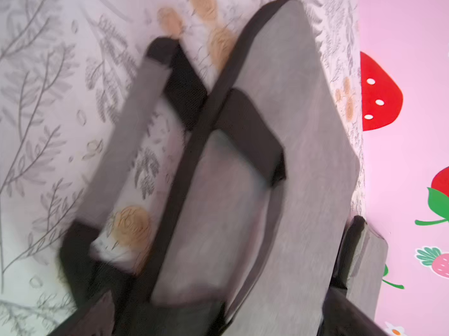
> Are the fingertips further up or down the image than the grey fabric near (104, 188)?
Down
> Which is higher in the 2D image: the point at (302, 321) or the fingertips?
The fingertips
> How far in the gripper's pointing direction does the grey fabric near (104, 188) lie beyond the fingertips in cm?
5.9 cm
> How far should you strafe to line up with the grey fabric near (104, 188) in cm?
Left by 7.7 cm
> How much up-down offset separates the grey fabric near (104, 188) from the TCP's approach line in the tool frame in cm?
Up by 1.7 cm
